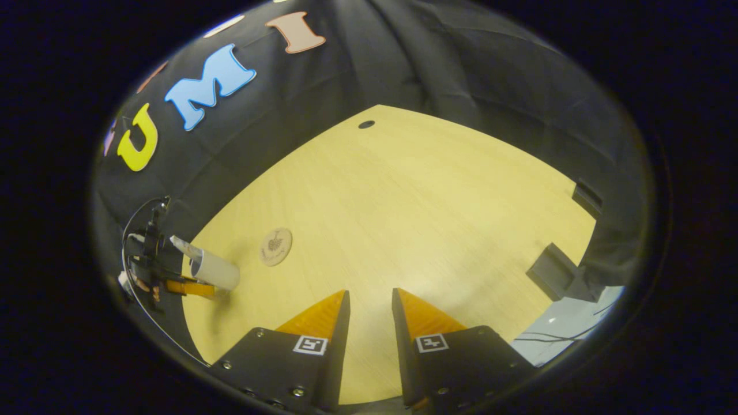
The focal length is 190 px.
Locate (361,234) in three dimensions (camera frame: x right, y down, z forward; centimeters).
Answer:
(-0.4, 1.6, 29.6)

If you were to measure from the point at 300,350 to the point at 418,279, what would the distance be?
188mm

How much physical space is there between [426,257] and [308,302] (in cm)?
18.9

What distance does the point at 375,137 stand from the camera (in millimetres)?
454

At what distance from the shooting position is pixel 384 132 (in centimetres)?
45.5

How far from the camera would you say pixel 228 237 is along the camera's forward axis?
45.7 cm

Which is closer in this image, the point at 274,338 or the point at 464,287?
the point at 274,338

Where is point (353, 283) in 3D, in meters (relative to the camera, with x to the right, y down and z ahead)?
(-0.014, 0.092, 0.254)

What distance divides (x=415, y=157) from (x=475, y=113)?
1.802 ft

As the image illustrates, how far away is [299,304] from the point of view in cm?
26.4

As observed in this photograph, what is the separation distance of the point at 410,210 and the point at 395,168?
0.400 ft

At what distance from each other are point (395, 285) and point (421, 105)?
3.030 feet

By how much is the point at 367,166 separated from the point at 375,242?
8.06 inches

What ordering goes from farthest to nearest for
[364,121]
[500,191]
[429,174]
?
1. [364,121]
2. [429,174]
3. [500,191]

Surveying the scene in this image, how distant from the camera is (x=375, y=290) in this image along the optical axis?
0.781 feet

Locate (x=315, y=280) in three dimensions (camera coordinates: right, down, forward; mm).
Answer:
(-75, 97, 278)

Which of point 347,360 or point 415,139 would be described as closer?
point 347,360

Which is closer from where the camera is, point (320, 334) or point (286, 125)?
point (320, 334)

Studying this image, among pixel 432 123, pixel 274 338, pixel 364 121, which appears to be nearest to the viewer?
pixel 274 338

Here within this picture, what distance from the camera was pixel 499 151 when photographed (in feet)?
0.92

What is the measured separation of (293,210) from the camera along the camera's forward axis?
1.309 feet

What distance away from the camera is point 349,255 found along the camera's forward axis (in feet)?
0.93

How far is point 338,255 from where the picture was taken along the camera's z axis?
0.952ft
